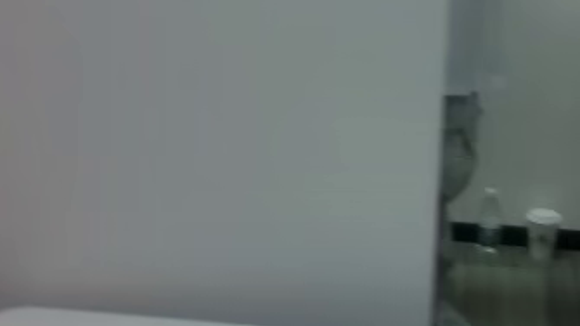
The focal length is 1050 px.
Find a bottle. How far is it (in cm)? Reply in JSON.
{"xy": [490, 219], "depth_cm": 292.8}
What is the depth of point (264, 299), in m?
0.840
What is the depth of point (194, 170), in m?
0.816
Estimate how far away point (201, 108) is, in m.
0.800
